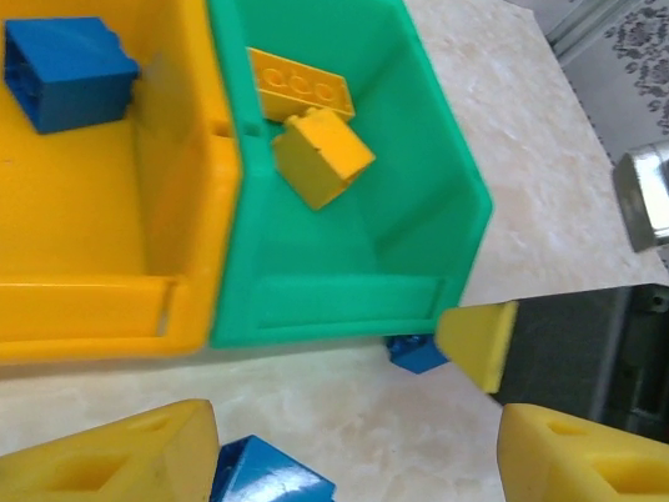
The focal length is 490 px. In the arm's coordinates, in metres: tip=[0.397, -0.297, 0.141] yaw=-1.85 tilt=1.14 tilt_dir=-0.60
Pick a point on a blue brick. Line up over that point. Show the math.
Blue brick: pixel (416, 352)
Where the gripper would land: (166, 492)
Offset right in the picture ≈ 0.105 m
Offset up in the picture ≈ 0.071 m
Picture right, in the arm's axes = (cos(yaw), sin(yaw)) = (cos(-1.85), sin(-1.85)) = (-0.276, -0.961)
Picture up, in the arm's axes = (-sin(yaw), cos(yaw)) = (0.961, -0.276)
Move = offset right × picture right + offset up × picture up = 0.105 × (-0.276, -0.961) + 0.071 × (0.961, -0.276) = (0.039, -0.121) m
Goal = tip + move = (0.397, -0.297) + (0.039, -0.121) = (0.436, -0.418) m
Length of the move = √(0.039² + (-0.121)²) = 0.127 m
Lined up to begin with (within 0.02 m)? 0.127 ≥ 0.02, so no
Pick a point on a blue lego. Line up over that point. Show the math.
Blue lego: pixel (69, 74)
Where the gripper would land: (166, 492)
Offset right in the picture ≈ -0.079 m
Offset up in the picture ≈ 0.142 m
Picture right, in the arm's axes = (cos(yaw), sin(yaw)) = (cos(-1.85), sin(-1.85)) = (-0.276, -0.961)
Picture up, in the arm's axes = (-sin(yaw), cos(yaw)) = (0.961, -0.276)
Move = offset right × picture right + offset up × picture up = -0.079 × (-0.276, -0.961) + 0.142 × (0.961, -0.276) = (0.158, 0.037) m
Goal = tip + move = (0.397, -0.297) + (0.158, 0.037) = (0.555, -0.260) m
Length of the move = √(0.158² + 0.037²) = 0.162 m
Lined up to begin with (within 0.02 m)? 0.162 ≥ 0.02, so no
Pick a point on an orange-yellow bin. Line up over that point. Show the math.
Orange-yellow bin: pixel (96, 225)
Where the gripper would land: (166, 492)
Offset right in the picture ≈ -0.051 m
Offset up in the picture ≈ 0.097 m
Picture right, in the arm's axes = (cos(yaw), sin(yaw)) = (cos(-1.85), sin(-1.85)) = (-0.276, -0.961)
Picture up, in the arm's axes = (-sin(yaw), cos(yaw)) = (0.961, -0.276)
Move = offset right × picture right + offset up × picture up = -0.051 × (-0.276, -0.961) + 0.097 × (0.961, -0.276) = (0.107, 0.022) m
Goal = tip + move = (0.397, -0.297) + (0.107, 0.022) = (0.504, -0.275) m
Length of the move = √(0.107² + 0.022²) = 0.109 m
Lined up to begin with (within 0.02 m)? 0.109 ≥ 0.02, so no
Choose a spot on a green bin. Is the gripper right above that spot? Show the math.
Green bin: pixel (375, 262)
Where the gripper would land: (166, 492)
Offset right in the picture ≈ 0.088 m
Offset up in the picture ≈ 0.124 m
Picture right, in the arm's axes = (cos(yaw), sin(yaw)) = (cos(-1.85), sin(-1.85)) = (-0.276, -0.961)
Picture up, in the arm's axes = (-sin(yaw), cos(yaw)) = (0.961, -0.276)
Move = offset right × picture right + offset up × picture up = 0.088 × (-0.276, -0.961) + 0.124 × (0.961, -0.276) = (0.095, -0.119) m
Goal = tip + move = (0.397, -0.297) + (0.095, -0.119) = (0.492, -0.416) m
Length of the move = √(0.095² + (-0.119)²) = 0.152 m
Lined up (within 0.02 m)? 0.152 ≥ 0.02, so no
